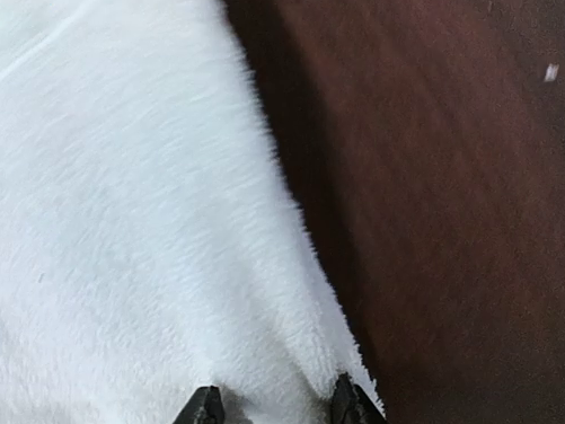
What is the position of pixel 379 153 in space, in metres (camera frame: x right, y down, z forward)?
(0.025, -0.015, 0.096)

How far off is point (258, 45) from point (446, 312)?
8.9cm

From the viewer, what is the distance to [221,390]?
9.7 cm

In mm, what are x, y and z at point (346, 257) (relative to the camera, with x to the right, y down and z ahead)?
(17, 12, 98)

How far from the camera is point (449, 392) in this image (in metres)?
0.095

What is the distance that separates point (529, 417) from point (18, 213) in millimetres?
180

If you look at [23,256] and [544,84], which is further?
[23,256]

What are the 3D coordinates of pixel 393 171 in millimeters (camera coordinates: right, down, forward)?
(29, -10, 96)

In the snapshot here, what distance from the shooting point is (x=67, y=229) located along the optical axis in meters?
0.106

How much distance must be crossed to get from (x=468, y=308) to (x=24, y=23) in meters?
0.178

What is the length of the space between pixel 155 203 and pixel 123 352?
0.046 m

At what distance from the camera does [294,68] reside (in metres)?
0.098

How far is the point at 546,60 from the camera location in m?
0.088

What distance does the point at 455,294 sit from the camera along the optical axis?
9.4 centimetres

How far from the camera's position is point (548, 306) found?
90 millimetres

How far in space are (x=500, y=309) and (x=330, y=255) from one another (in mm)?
51

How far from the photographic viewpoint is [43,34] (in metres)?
0.108

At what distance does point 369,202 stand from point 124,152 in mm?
69

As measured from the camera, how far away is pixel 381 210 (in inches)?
3.80
